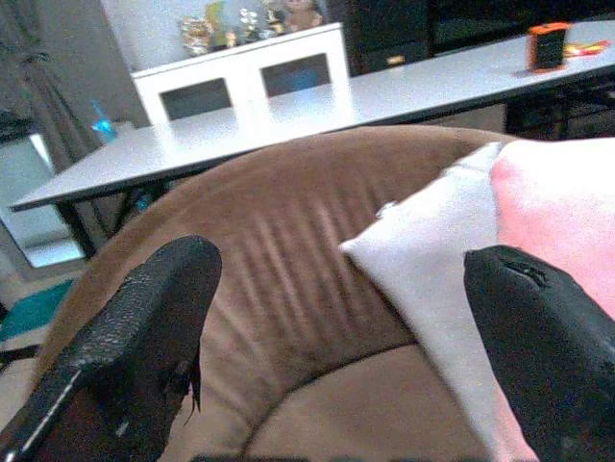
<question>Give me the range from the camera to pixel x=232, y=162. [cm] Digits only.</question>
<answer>68.2</answer>
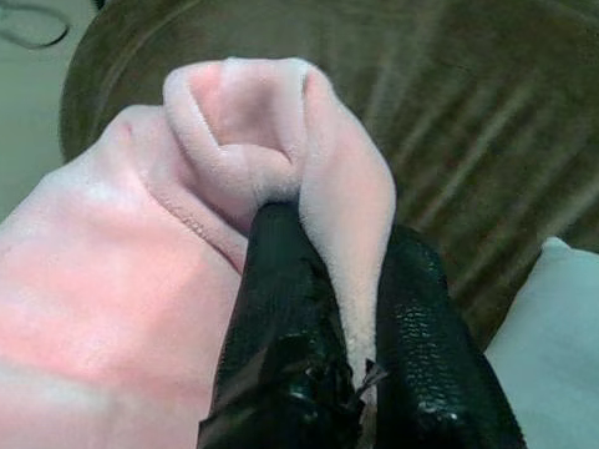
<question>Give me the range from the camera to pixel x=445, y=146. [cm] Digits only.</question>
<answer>48.8</answer>
